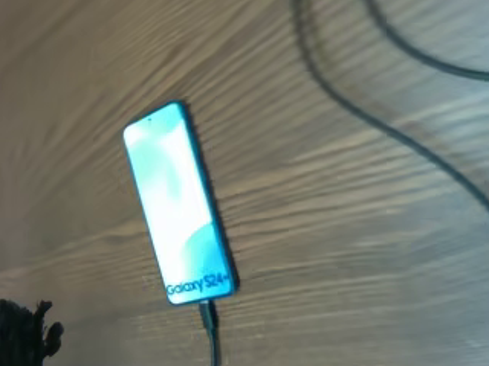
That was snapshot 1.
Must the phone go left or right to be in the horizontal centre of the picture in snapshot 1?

Right.

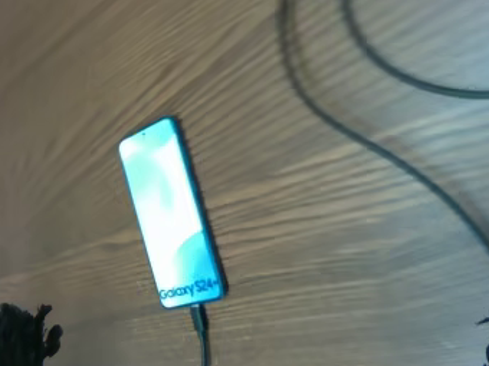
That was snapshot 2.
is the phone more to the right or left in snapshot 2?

Left.

